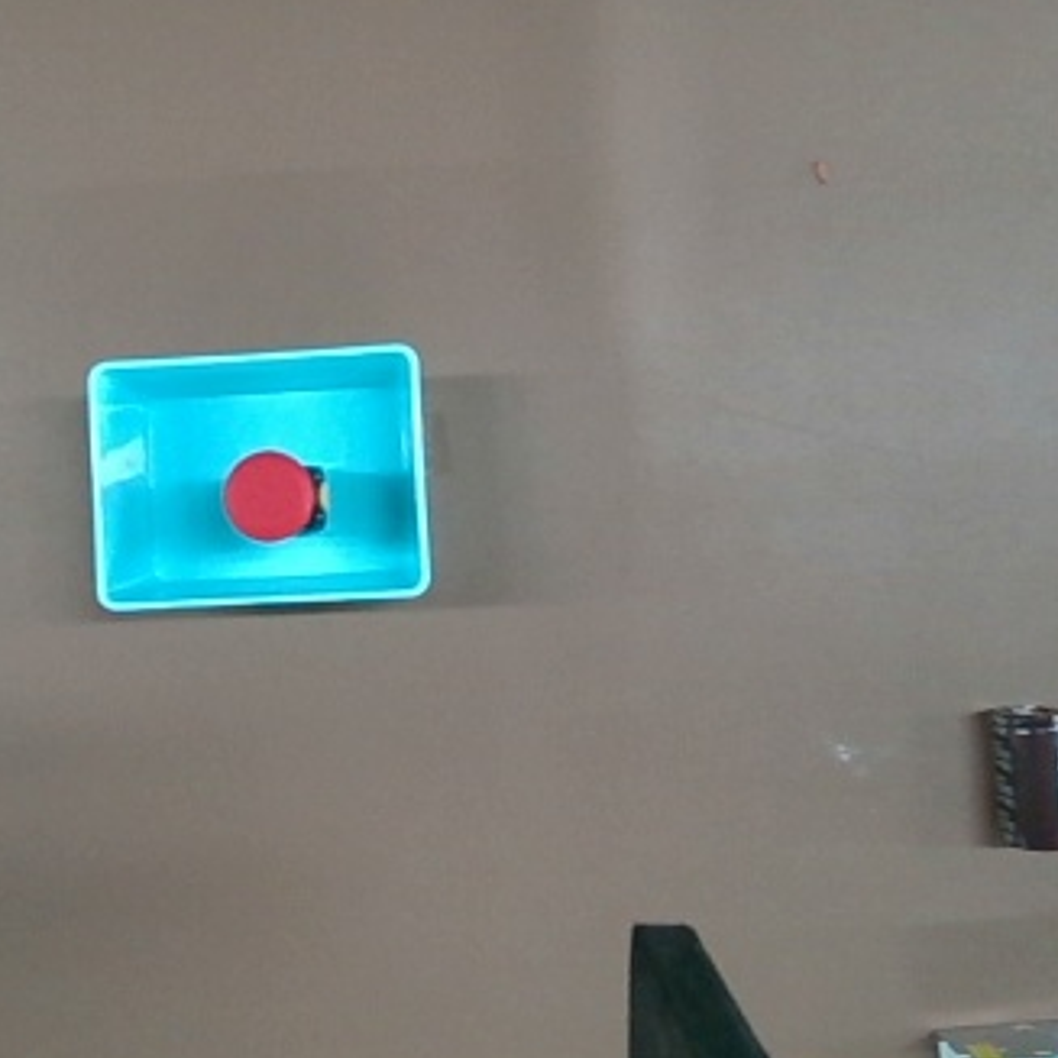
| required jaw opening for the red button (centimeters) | 3.9 |
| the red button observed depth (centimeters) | 52.8 |
